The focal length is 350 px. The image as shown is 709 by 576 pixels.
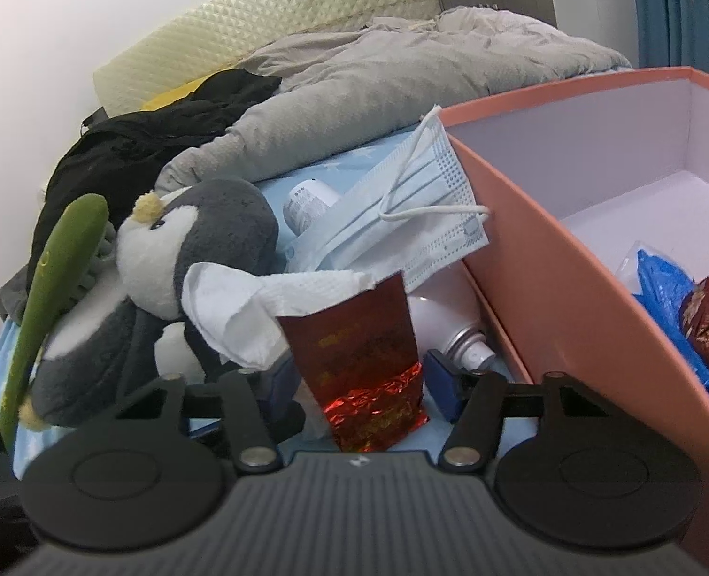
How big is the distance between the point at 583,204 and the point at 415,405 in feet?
0.718

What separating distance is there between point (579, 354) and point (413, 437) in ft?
0.364

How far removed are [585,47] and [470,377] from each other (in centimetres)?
83.0

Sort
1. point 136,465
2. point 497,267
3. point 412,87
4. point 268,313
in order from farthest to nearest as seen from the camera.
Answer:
1. point 412,87
2. point 268,313
3. point 497,267
4. point 136,465

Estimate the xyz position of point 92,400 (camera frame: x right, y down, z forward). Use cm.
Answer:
(-21.2, 9.4, 21.4)

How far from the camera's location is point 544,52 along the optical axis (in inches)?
18.30

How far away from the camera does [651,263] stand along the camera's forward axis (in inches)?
5.64

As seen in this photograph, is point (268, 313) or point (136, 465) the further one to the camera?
point (268, 313)

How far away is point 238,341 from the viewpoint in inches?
7.27

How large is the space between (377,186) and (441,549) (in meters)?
0.182

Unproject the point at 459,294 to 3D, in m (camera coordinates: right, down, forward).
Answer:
(0.057, 0.003, 0.182)

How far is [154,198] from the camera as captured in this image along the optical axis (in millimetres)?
251

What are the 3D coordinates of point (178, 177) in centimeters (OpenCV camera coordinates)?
(-24.3, -14.9, 42.1)

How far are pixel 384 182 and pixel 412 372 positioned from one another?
4.03 inches

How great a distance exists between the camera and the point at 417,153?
0.170 m

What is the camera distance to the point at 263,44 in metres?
1.316

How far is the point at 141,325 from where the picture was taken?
0.239 m

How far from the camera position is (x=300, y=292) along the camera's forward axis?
0.211 m

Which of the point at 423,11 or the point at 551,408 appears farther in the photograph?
the point at 423,11

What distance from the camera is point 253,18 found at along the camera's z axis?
4.007 ft

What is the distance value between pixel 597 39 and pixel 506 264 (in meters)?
1.984

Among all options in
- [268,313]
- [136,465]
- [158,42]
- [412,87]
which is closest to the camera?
[136,465]
